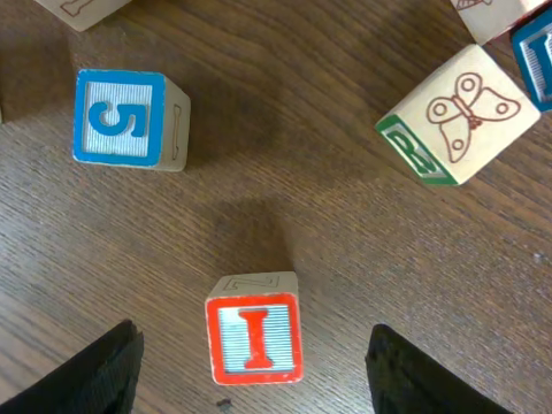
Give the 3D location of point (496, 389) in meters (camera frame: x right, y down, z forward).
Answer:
(0.085, 0.070, 0.148)

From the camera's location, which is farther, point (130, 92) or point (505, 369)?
point (505, 369)

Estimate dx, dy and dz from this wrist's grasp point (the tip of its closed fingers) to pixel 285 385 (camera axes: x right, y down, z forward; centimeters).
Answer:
(1.0, 3.8, 5.6)

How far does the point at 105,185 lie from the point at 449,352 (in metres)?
0.15

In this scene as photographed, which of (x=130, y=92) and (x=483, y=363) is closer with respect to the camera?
(x=130, y=92)

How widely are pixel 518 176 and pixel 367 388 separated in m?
0.10

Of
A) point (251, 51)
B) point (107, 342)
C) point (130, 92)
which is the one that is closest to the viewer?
point (107, 342)

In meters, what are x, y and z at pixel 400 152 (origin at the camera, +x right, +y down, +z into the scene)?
(0.045, -0.020, 0.139)

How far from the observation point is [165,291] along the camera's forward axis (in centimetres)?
15.0

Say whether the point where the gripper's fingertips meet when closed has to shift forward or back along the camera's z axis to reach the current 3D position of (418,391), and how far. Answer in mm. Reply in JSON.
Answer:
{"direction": "back", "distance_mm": 25}

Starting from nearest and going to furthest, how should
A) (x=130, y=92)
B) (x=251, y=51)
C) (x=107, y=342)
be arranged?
(x=107, y=342) → (x=130, y=92) → (x=251, y=51)

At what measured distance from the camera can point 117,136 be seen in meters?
0.12

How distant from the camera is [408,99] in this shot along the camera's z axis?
0.12 metres

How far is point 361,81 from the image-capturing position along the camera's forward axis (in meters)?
0.14

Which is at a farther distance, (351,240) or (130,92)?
(351,240)

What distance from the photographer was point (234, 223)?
0.485ft

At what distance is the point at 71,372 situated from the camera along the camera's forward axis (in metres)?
0.06

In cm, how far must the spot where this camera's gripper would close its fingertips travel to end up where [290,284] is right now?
3.8

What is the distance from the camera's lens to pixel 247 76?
0.14 meters

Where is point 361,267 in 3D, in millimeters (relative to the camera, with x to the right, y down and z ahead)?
(33, 23, 147)

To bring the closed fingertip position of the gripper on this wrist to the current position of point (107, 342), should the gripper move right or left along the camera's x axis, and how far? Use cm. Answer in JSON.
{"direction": "left", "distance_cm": 2.9}

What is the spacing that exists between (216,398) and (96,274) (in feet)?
0.24

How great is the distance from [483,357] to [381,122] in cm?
9.8

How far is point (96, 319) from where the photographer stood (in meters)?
0.15

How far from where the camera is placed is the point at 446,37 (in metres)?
0.14

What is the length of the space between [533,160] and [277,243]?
0.10m

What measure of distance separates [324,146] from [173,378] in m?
0.11
